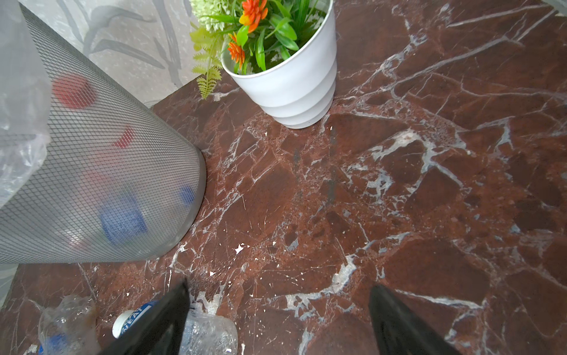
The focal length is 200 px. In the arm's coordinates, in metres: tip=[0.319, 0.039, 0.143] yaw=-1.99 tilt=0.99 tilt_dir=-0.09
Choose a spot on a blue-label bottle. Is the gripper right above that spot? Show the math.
Blue-label bottle: at (208, 335)
Spot straight below the gripper: (331, 287)
Gap right in the image ≈ -0.141 m
Gap up in the image ≈ -0.045 m
Image right, in the arm's axes = (cos(yaw), sin(yaw)) = (cos(-1.99), sin(-1.99)) = (-0.407, -0.913)
Image up, in the arm's axes = (-sin(yaw), cos(yaw)) = (0.913, -0.407)
Move = gap right * image right + gap up * image up = -0.141 * (-0.407, -0.913) + (-0.045) * (0.913, -0.407) = (0.016, 0.147) m
Goal = tip + move = (0.319, 0.039) + (0.016, 0.147) = (0.335, 0.186) m
Length of the move = sqrt(0.016^2 + 0.147^2) = 0.148 m
Lined up (within 0.02 m)? 0.148 >= 0.02, so no
